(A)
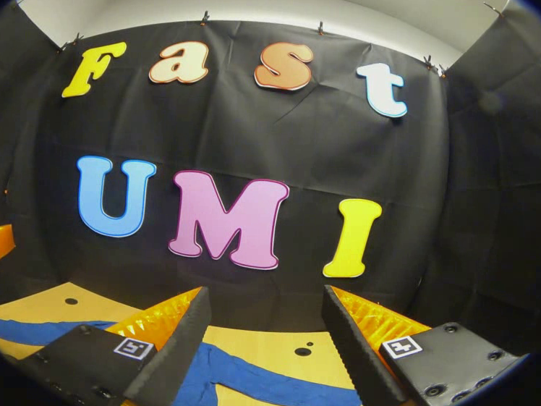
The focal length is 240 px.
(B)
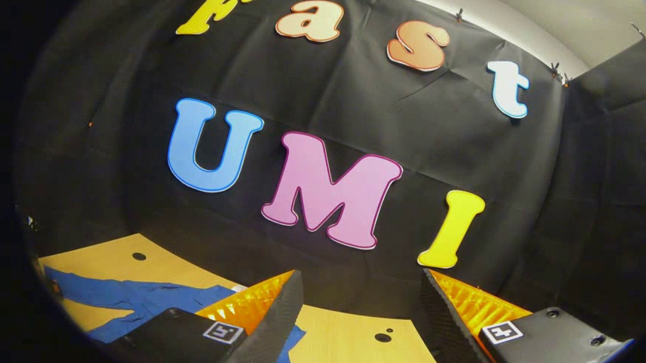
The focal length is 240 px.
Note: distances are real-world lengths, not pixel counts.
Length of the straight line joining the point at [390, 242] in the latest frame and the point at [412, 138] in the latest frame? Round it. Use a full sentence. The distance separating the point at [390, 242] in the latest frame and the point at [412, 138] in the latest frame is roughly 38cm.
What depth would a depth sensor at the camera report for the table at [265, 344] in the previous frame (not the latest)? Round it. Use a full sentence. The distance between the lens and the table at [265, 344] in the previous frame (not the latest) is 66cm.
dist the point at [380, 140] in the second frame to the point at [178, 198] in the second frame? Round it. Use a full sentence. As the crow flies, the point at [380, 140] in the second frame to the point at [178, 198] in the second frame is 72cm.
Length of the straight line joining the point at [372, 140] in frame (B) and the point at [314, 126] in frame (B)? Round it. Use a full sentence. A straight line from the point at [372, 140] in frame (B) to the point at [314, 126] in frame (B) would be 18cm long.
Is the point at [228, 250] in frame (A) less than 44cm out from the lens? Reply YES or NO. NO
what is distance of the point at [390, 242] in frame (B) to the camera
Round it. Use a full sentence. From where the picture was taken, the point at [390, 242] in frame (B) is about 70cm away.
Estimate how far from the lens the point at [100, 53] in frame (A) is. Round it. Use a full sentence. Seen from the camera, the point at [100, 53] in frame (A) lies at a depth of 65cm.
